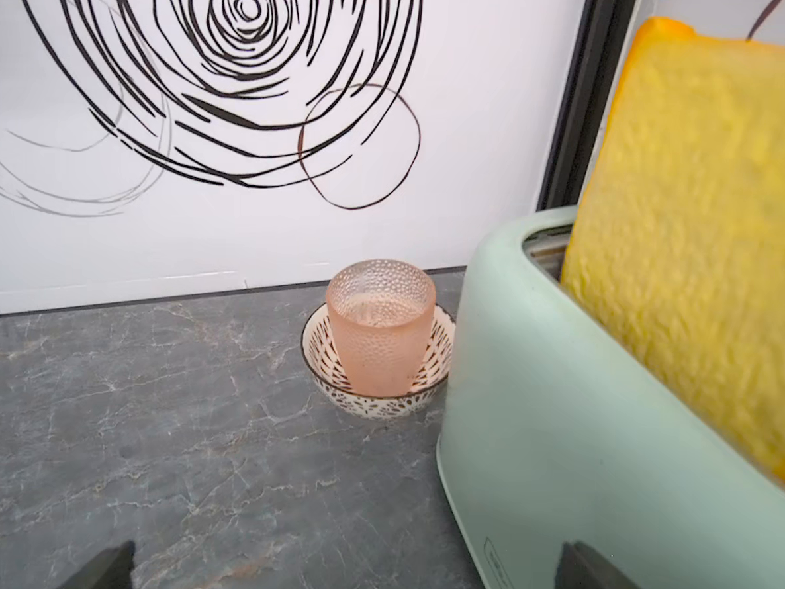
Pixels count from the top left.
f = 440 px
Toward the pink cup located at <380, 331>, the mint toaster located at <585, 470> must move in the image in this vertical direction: up.
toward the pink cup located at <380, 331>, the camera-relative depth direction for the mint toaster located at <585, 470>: farther
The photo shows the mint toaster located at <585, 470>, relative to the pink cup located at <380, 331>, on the right.
